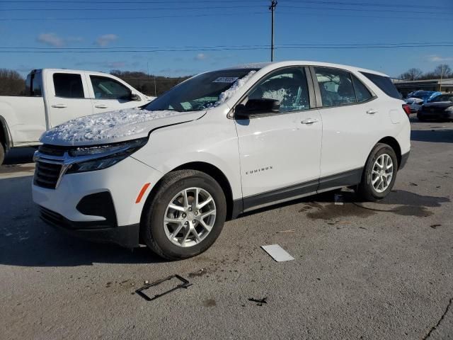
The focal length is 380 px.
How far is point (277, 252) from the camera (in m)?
3.629
